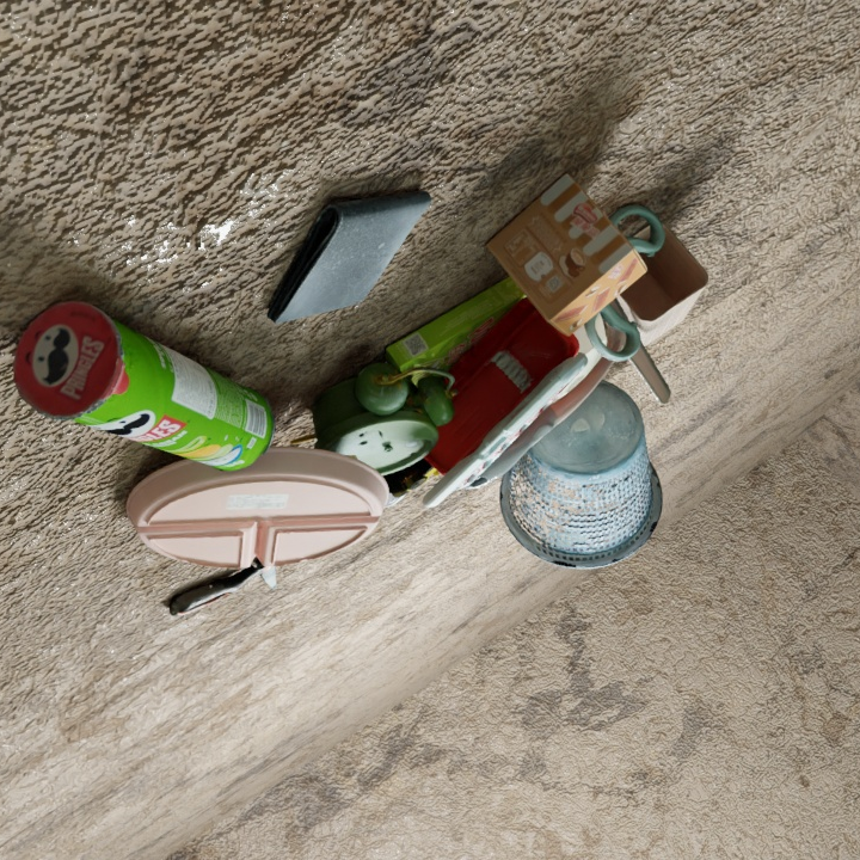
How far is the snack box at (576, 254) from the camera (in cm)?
96.1
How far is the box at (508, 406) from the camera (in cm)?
103.1
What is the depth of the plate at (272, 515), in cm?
96.7
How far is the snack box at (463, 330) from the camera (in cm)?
105.5
